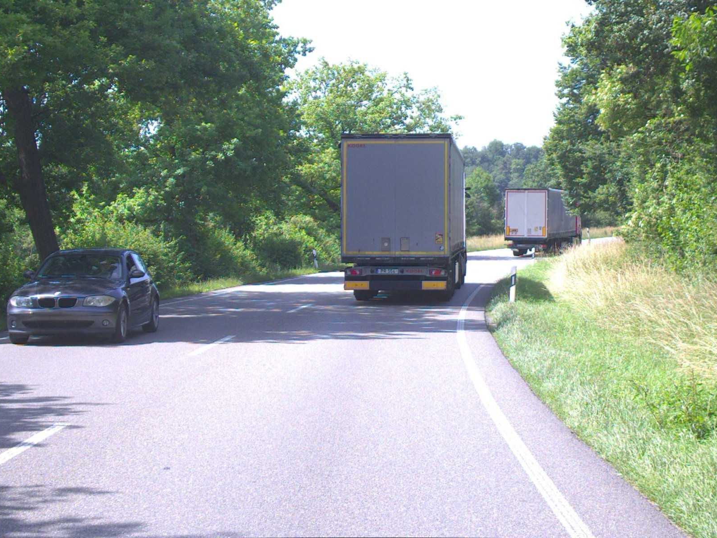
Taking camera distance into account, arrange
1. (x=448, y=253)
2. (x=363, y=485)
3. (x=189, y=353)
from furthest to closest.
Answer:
(x=448, y=253), (x=189, y=353), (x=363, y=485)

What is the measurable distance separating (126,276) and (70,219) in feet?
57.7

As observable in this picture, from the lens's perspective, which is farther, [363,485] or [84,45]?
[84,45]

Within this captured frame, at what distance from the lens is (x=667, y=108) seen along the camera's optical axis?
3980 centimetres

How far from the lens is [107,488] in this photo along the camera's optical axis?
947 cm

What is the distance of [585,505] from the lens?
29.5 feet

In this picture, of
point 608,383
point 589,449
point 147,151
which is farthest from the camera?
point 147,151

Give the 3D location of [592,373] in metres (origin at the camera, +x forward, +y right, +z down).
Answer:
(15.83, 2.41, 1.07)

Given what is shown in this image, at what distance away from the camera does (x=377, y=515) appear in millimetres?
8639

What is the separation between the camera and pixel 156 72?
26860 millimetres

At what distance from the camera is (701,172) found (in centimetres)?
3606

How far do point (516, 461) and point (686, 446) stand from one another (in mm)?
1200

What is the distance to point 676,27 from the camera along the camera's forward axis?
24424mm

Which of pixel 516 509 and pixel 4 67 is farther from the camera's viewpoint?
pixel 4 67

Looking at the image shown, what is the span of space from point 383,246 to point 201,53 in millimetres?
6529

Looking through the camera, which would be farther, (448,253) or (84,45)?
(448,253)

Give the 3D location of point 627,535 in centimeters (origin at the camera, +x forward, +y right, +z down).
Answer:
(814, 143, 140)

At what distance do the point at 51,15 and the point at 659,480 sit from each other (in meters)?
19.6

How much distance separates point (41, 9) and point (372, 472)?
17.6 m

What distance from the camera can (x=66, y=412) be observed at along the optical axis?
13.7 meters

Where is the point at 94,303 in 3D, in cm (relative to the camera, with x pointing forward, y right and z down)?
(2364, -406, 52)

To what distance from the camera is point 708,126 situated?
115ft

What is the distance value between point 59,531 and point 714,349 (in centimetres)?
1118
